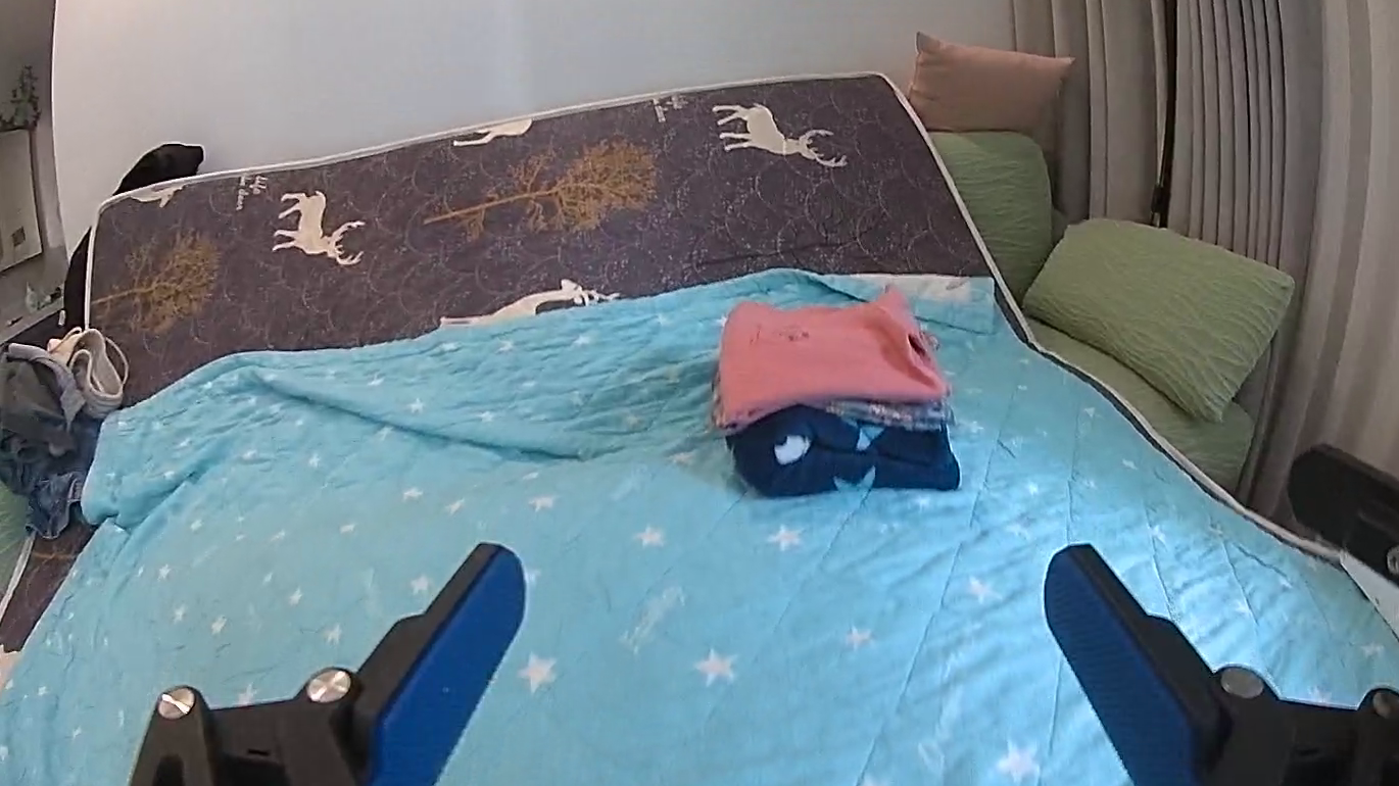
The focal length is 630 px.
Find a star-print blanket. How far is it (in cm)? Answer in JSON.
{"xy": [771, 755], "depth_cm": 27.9}
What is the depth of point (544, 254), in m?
0.965
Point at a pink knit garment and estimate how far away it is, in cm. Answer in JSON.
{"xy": [806, 354], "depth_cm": 48.7}
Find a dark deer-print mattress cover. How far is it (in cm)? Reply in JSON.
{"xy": [635, 198], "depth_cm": 103.7}
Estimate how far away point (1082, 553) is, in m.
0.097
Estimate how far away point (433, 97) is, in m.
1.036
